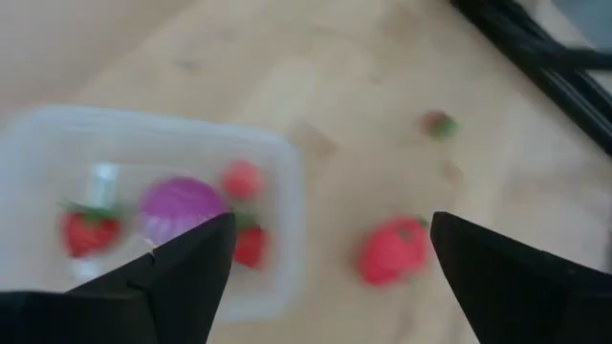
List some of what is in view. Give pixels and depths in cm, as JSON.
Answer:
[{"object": "tupperware", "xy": [57, 152], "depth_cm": 22.0}]

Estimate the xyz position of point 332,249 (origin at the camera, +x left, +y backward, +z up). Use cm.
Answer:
(-2.1, -27.3, -6.6)

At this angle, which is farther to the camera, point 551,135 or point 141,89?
point 551,135

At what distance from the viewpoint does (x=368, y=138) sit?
1.036 ft

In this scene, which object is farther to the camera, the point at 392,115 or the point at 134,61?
the point at 392,115

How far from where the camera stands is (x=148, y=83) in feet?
0.83

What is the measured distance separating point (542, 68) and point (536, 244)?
0.25m

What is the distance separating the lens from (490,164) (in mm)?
366

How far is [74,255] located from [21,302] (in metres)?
0.20

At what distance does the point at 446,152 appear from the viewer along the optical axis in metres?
0.35

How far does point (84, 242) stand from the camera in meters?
0.19

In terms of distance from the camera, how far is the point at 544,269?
64 millimetres

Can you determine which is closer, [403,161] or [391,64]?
[403,161]

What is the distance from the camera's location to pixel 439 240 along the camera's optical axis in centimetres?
10.2

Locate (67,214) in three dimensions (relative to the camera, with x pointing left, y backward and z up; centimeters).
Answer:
(15.2, -19.4, -2.5)

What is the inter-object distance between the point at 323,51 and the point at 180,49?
0.460 ft

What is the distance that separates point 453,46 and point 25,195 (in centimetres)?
46.2

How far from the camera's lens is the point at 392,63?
353 millimetres
